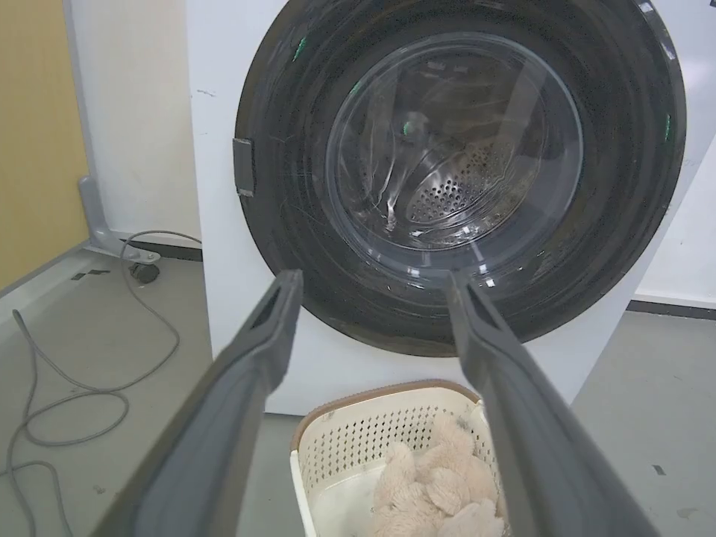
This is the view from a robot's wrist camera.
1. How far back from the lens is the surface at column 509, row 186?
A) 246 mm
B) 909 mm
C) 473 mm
C
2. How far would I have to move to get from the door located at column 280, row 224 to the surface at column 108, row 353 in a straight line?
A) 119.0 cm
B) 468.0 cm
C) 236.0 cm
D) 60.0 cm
D
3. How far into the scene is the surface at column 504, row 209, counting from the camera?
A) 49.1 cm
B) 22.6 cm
A
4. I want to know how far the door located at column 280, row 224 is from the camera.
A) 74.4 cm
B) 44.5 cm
B
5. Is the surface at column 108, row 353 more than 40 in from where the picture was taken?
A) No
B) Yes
A
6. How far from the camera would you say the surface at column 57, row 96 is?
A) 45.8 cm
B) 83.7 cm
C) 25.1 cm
B
